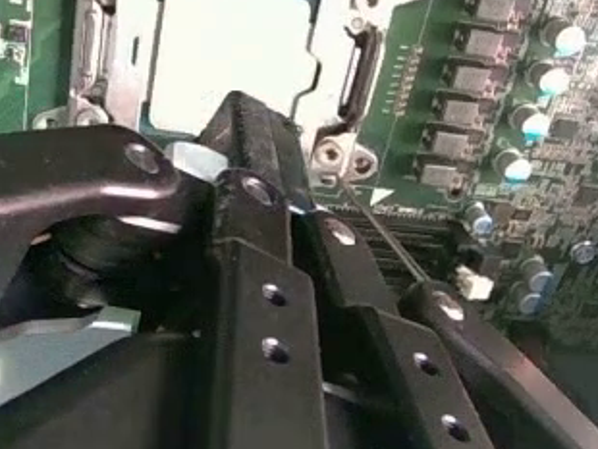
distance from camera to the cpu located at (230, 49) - 204 mm
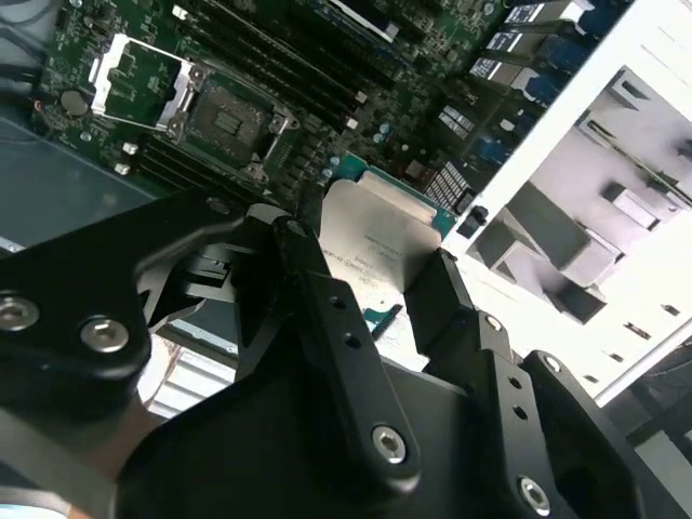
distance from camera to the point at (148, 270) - 80 mm
